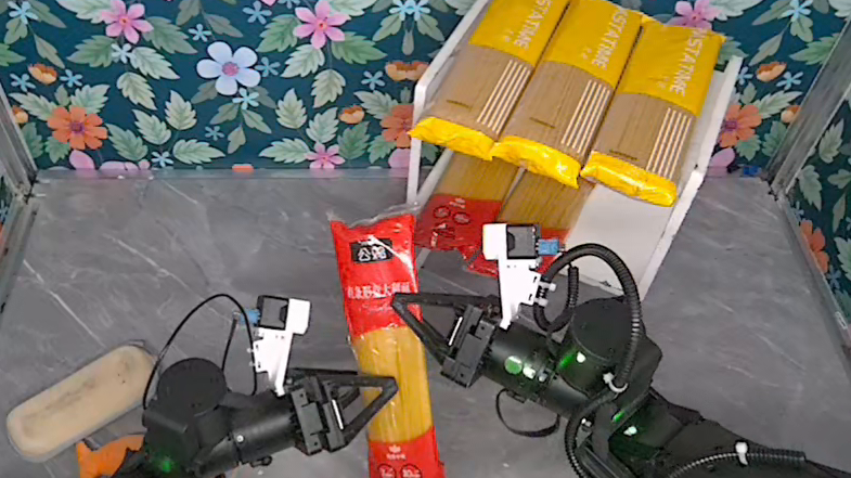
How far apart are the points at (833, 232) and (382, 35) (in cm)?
71.0
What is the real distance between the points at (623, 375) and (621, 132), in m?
0.29
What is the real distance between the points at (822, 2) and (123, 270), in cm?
100.5
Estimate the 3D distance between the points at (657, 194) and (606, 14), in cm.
26.6
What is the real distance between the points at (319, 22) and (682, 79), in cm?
47.8
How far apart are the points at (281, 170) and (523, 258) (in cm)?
64.5
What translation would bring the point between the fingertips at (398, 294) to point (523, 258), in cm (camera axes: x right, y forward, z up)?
10.5, -5.7, 3.4
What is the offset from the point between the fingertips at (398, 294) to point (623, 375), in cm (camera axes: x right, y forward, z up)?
15.7, -16.1, -5.0
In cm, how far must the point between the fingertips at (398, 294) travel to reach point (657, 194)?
25.7
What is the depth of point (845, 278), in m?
1.13
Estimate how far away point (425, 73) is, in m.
0.83
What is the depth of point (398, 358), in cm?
73.9
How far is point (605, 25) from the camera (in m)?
0.88
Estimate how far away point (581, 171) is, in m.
0.75
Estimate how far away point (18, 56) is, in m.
1.10
